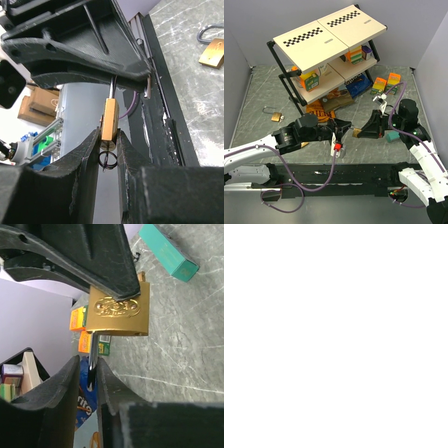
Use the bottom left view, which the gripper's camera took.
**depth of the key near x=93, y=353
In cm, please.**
13.7 cm

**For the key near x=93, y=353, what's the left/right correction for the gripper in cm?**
0.4 cm right

